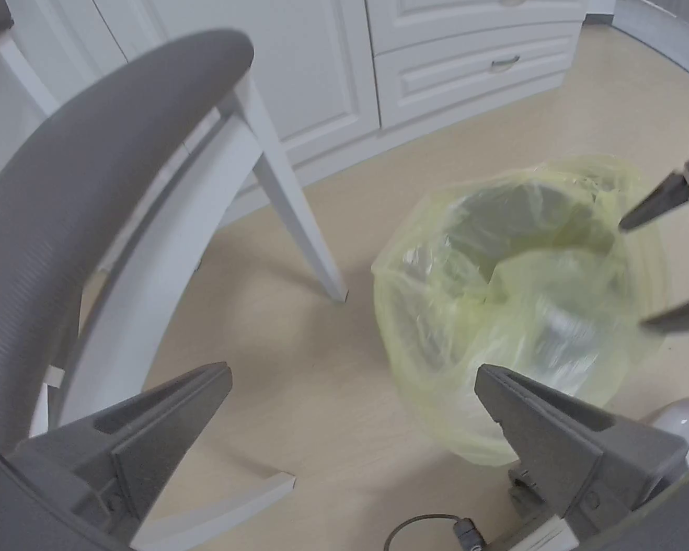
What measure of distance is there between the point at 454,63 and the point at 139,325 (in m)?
0.72

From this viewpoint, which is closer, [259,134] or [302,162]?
[259,134]

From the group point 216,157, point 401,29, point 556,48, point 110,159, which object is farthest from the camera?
point 556,48

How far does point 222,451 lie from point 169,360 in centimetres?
22.3

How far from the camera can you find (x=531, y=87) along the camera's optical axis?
2.030 feet

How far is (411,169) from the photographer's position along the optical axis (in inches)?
24.13

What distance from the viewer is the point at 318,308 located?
51.1 centimetres

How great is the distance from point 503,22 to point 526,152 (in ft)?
1.10

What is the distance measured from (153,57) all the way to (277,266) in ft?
1.51

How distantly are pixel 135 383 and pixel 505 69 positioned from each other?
3.003 feet

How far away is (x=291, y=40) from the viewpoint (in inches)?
13.49

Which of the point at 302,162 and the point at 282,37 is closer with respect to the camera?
the point at 282,37

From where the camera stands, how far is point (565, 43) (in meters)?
0.49

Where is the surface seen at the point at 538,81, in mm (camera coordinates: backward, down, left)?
(-608, -603, -630)

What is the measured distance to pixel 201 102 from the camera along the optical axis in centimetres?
10.4

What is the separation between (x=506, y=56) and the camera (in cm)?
49.3

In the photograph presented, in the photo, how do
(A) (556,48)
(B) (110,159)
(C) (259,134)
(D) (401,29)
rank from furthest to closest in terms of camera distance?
(A) (556,48) > (D) (401,29) > (C) (259,134) > (B) (110,159)

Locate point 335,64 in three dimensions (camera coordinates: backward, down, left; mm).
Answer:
(-405, -385, 20)

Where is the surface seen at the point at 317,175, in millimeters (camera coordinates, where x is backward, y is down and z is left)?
(-631, -242, 69)

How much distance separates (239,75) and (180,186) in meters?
0.07

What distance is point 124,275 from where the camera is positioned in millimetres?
116

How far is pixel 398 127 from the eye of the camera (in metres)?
0.60

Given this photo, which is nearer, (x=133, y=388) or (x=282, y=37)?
(x=133, y=388)
